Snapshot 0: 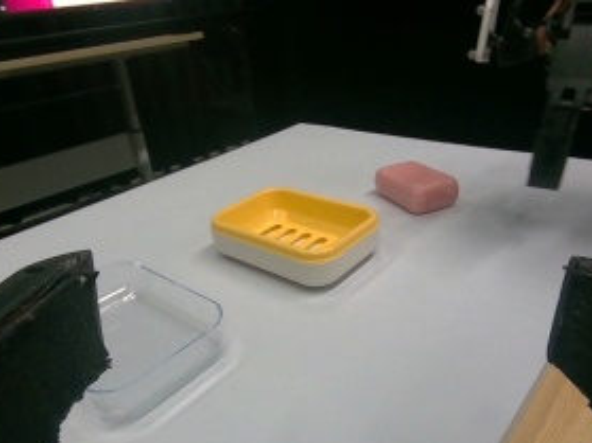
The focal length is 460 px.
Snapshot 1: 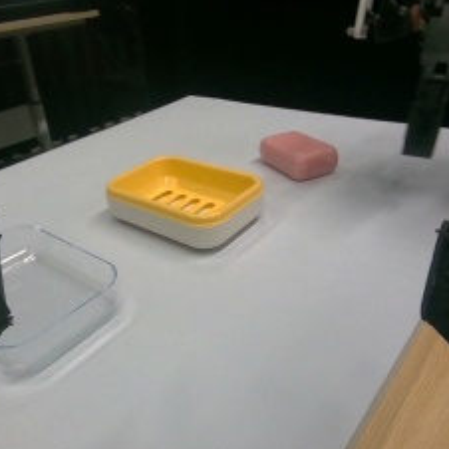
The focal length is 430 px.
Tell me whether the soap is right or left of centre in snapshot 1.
right
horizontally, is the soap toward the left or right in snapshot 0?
right
